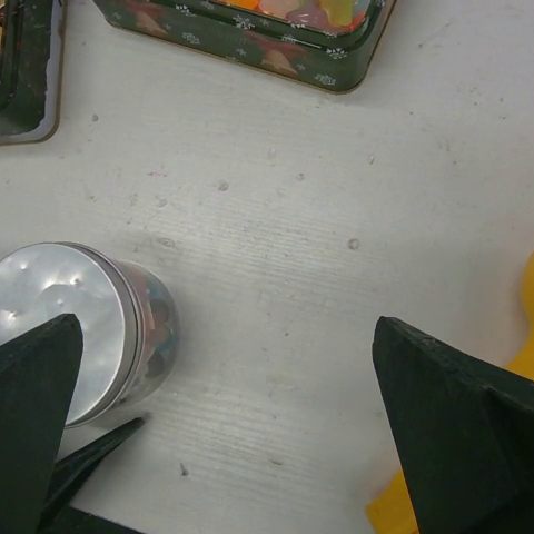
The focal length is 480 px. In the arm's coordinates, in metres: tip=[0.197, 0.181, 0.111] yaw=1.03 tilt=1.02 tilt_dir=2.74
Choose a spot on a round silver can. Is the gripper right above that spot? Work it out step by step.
Round silver can: at (57, 278)
Going straight down, the gripper lands at: (274, 327)
Gap right in the image ≈ -0.085 m
Gap up in the image ≈ 0.020 m
Image right, in the arm's axes = (cos(yaw), sin(yaw)) = (cos(1.03), sin(1.03)) = (0.515, 0.857)
Image up, in the arm's axes = (-sin(yaw), cos(yaw)) = (-0.857, 0.515)
Move = gap right · image right + gap up · image up = -0.085 · (0.515, 0.857) + 0.020 · (-0.857, 0.515) = (-0.061, -0.063) m
Target = tip + move = (0.197, 0.181) + (-0.061, -0.063) = (0.136, 0.118) m
Distance to move = √((-0.061)² + (-0.063)²) = 0.088 m
Lined up (within 0.02 m)? 0.088 ≥ 0.02, so no
